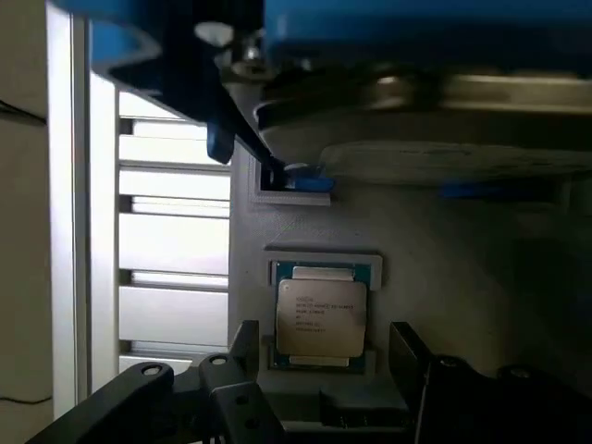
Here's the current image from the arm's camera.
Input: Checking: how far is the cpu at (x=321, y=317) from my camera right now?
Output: Maybe 0.168 metres.
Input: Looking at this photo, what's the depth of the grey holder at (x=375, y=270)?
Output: Approximately 0.169 metres.
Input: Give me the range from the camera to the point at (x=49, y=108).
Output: Maybe 0.178 metres.
